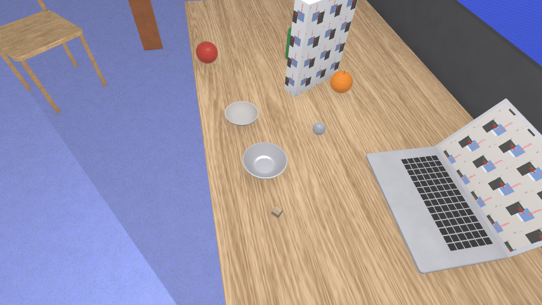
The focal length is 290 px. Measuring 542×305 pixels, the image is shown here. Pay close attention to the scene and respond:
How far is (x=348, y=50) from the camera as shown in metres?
1.171

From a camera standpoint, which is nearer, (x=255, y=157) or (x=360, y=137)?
(x=255, y=157)

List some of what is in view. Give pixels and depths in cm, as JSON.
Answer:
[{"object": "ball", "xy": [319, 128], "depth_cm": 85.3}, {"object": "laptop", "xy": [472, 192], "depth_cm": 75.8}, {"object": "bowl", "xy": [264, 160], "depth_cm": 80.8}]

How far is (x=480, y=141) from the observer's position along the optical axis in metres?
0.770

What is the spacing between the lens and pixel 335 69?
41.07 inches

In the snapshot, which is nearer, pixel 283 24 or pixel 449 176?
pixel 449 176

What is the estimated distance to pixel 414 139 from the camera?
35.20 inches

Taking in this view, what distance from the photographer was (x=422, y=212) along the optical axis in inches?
28.61

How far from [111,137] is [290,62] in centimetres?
158.6

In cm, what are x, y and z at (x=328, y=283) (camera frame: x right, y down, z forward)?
(12.2, 28.0, 62.3)

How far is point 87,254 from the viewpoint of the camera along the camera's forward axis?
1515mm

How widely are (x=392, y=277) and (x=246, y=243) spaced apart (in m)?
0.329

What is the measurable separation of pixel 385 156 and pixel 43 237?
5.731 ft

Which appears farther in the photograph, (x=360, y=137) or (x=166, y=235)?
(x=166, y=235)

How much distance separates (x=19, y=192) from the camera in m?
1.704

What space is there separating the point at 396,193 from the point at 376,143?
0.178 meters

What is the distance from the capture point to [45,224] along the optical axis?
1596 millimetres

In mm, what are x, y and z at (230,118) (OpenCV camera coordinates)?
(-123, -103, 892)
